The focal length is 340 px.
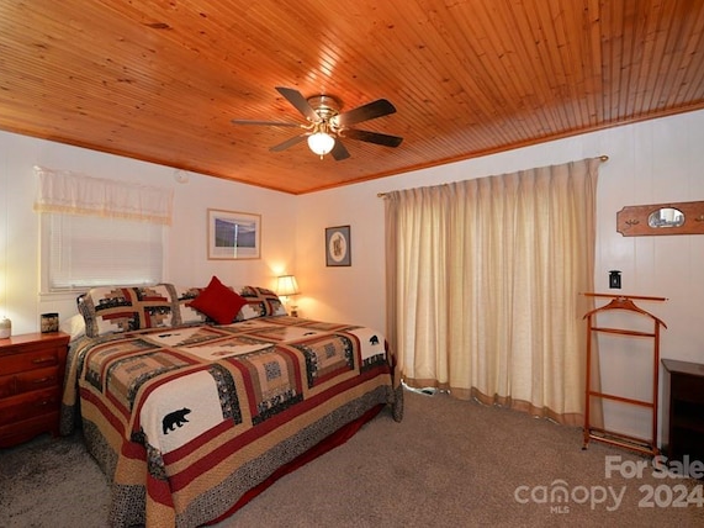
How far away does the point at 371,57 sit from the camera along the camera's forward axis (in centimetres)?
184

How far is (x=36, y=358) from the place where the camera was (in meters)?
2.39

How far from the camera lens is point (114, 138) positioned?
2.91 metres

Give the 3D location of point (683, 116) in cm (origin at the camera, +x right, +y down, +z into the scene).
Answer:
(238, -106, 256)

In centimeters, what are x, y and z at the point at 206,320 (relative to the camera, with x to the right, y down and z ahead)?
(-148, 57, 338)

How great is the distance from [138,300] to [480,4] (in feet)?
10.7

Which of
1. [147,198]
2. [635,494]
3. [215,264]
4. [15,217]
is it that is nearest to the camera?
[635,494]

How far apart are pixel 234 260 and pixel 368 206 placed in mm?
1848

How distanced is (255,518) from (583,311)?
2.78 metres

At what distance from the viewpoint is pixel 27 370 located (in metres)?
2.35

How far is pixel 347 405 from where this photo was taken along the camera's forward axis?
8.43 feet

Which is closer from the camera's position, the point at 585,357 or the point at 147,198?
the point at 585,357

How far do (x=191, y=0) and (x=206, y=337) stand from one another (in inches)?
88.1

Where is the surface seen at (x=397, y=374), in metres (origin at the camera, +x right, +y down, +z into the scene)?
(0.40, 0.98, 3.02)

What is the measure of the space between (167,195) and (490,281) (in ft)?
11.4

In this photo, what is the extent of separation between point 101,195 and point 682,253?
4848mm

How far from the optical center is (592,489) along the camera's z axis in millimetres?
2112

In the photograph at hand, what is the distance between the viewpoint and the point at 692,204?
2.52 metres

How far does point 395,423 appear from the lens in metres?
2.89

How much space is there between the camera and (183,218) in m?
3.83

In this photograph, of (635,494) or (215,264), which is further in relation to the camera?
(215,264)

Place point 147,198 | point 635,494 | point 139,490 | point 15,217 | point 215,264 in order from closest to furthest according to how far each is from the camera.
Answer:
point 139,490 → point 635,494 → point 15,217 → point 147,198 → point 215,264
